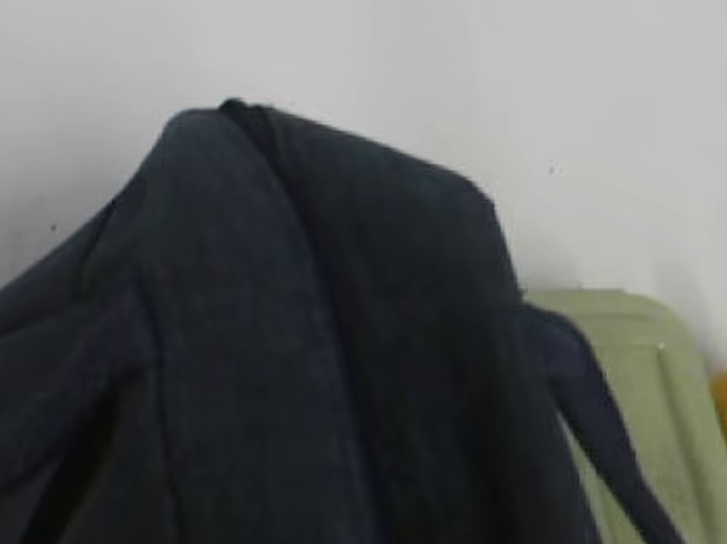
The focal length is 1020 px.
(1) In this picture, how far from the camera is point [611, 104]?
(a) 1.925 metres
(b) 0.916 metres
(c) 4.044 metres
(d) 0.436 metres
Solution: (d)
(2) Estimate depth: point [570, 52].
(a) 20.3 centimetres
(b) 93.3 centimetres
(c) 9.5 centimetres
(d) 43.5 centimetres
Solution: (d)
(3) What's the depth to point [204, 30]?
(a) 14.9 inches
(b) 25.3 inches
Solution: (a)
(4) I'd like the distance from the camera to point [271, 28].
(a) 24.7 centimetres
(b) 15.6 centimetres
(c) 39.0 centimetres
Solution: (c)
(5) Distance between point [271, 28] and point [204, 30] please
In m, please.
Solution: 0.027 metres
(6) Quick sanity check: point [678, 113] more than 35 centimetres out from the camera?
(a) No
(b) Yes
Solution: (b)
